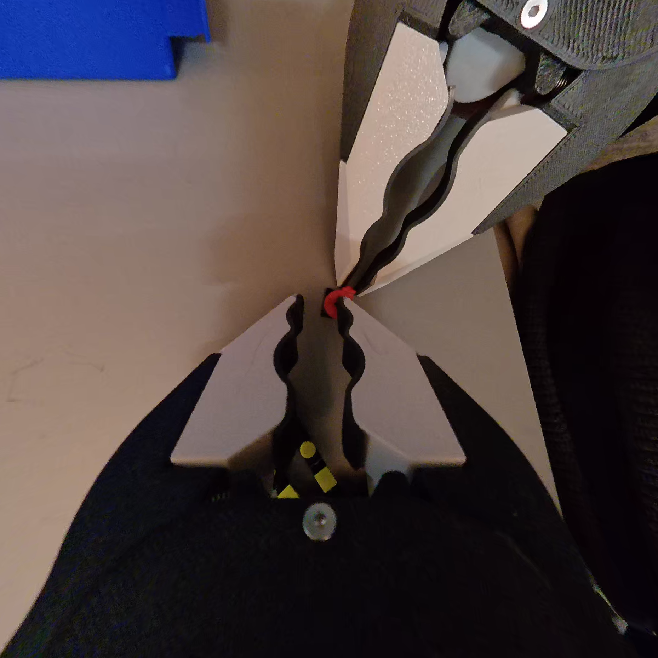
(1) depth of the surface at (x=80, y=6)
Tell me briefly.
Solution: 10.5 centimeters, roughly.
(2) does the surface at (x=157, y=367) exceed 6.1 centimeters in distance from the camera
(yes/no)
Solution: Yes.
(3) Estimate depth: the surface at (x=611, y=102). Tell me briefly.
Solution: The camera is 8.6 centimeters from the surface at (x=611, y=102).
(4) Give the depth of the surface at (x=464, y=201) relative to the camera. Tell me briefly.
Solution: About 11.1 centimeters.
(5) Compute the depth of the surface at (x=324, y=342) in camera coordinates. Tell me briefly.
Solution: Roughly 16.0 centimeters.
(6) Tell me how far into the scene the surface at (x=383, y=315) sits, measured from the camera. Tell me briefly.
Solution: It's about 17.0 centimeters away.
